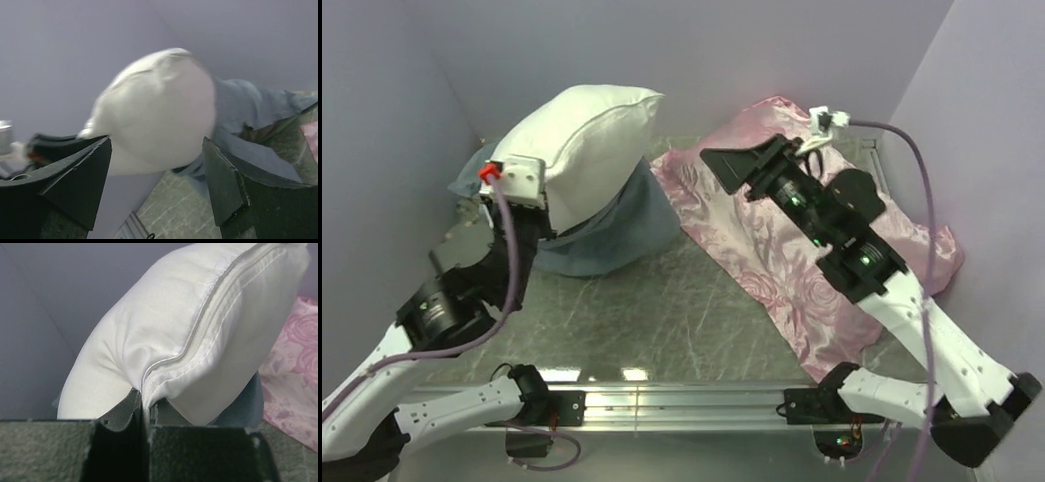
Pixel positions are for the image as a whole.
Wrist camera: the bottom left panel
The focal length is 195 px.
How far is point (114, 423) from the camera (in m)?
0.074
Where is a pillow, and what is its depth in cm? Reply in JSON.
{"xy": [149, 337], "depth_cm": 13.6}
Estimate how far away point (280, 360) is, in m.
0.533
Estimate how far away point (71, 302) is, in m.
0.653
